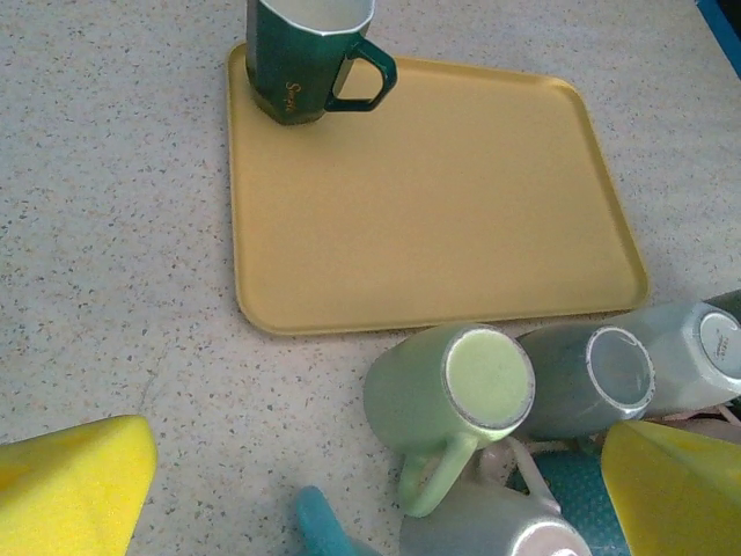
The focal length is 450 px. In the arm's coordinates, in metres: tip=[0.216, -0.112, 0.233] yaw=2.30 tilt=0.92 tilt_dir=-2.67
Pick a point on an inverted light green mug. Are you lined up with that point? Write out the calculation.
Inverted light green mug: pixel (463, 388)
Spot straight below the gripper: (267, 460)
Error right in the picture ~ 0.088 m
Error up in the picture ~ 0.035 m
Picture right, in the arm's axes = (cos(yaw), sin(yaw)) = (cos(2.30), sin(2.30)) = (-0.666, 0.746)
Picture up, in the arm's axes = (-sin(yaw), cos(yaw)) = (-0.746, -0.666)
Move = error right * picture right + error up * picture up = 0.088 * (-0.666, 0.746) + 0.035 * (-0.746, -0.666) = (-0.085, 0.042) m
New position = tip + move = (0.216, -0.112) + (-0.085, 0.042) = (0.131, -0.070) m
Distance to move = sqrt((-0.085)**2 + 0.042**2) = 0.095 m
Lined up (within 0.02 m)? 0.095 >= 0.02, so no
